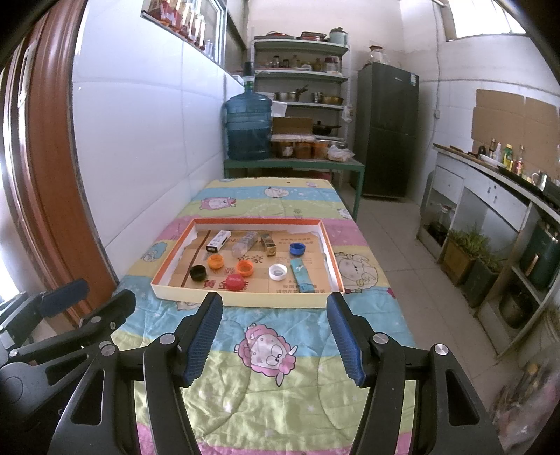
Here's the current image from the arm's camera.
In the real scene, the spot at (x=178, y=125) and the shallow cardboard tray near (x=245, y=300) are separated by 574 millimetres, point to point.
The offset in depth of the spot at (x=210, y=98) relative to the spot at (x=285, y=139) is -347 millimetres.
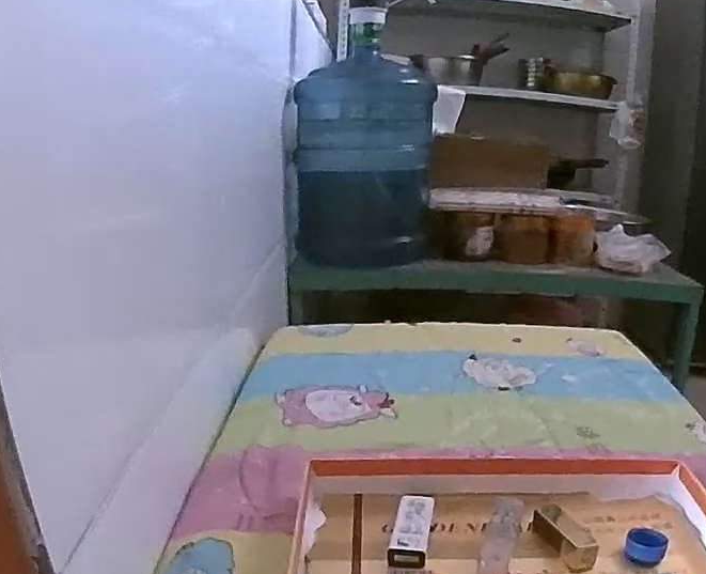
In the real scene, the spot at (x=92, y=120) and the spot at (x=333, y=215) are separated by 912 millimetres, point to point.
